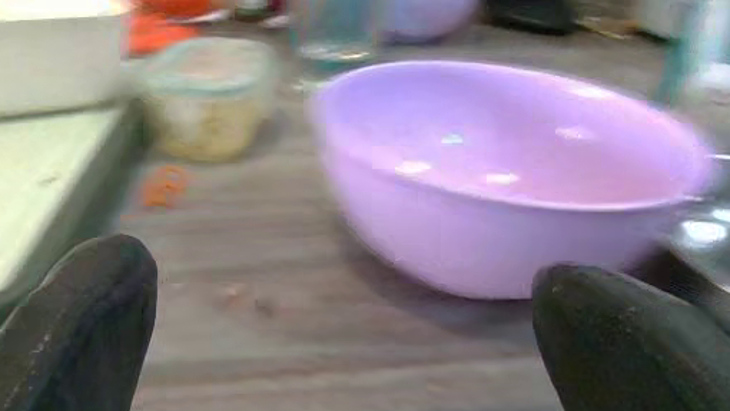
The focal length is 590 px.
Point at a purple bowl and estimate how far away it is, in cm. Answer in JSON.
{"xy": [513, 172], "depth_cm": 26.6}
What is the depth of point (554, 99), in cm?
26.2
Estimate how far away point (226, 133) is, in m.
0.30
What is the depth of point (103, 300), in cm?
7.6
